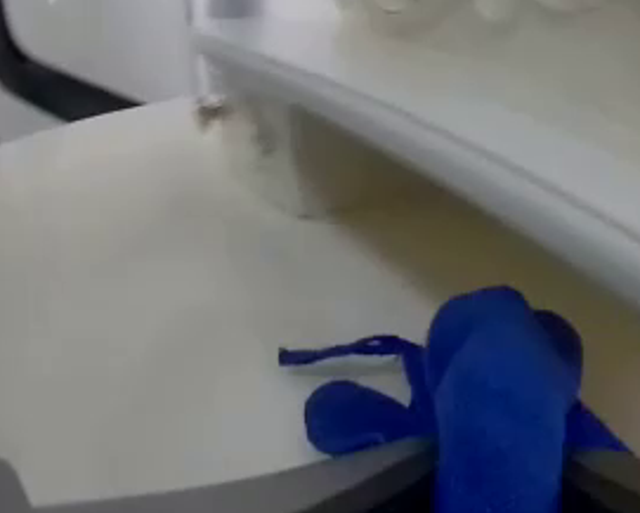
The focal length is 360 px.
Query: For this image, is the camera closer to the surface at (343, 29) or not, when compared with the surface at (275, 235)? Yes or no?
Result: no
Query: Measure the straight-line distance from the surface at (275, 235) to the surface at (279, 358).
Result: 85 mm
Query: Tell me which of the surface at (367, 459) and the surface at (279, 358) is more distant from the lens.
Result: the surface at (279, 358)
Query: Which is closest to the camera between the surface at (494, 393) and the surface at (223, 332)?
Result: the surface at (494, 393)
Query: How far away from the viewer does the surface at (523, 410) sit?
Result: 73 mm
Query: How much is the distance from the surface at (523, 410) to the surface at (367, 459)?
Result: 43 mm
